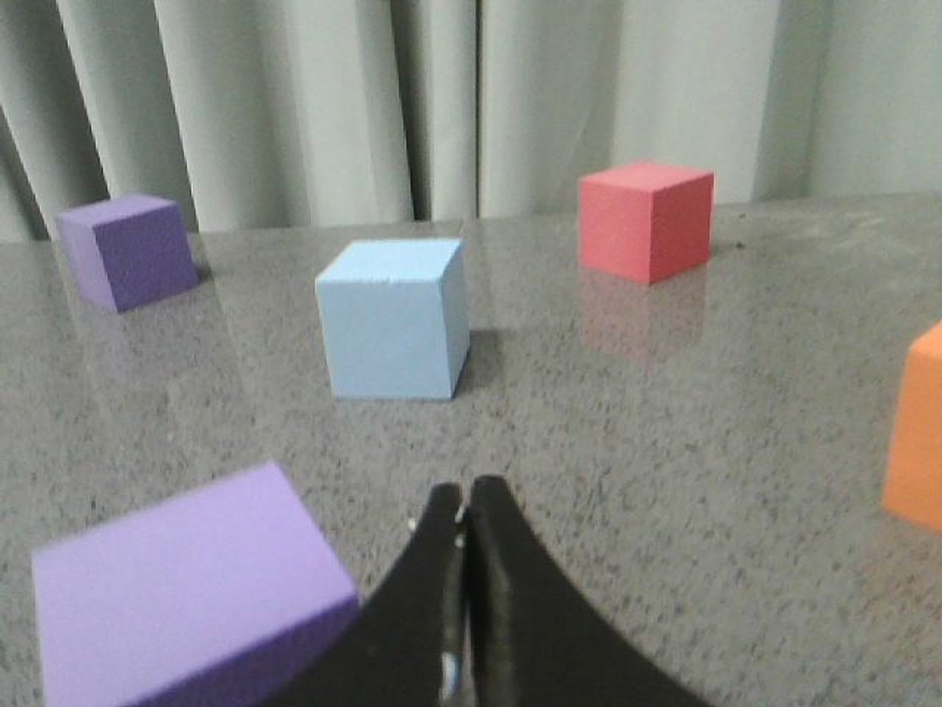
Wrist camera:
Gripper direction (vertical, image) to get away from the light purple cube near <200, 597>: up.
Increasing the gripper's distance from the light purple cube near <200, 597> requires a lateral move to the right.
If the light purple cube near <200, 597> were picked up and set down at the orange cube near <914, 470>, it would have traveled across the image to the right.
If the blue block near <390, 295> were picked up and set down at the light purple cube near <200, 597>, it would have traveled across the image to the left.
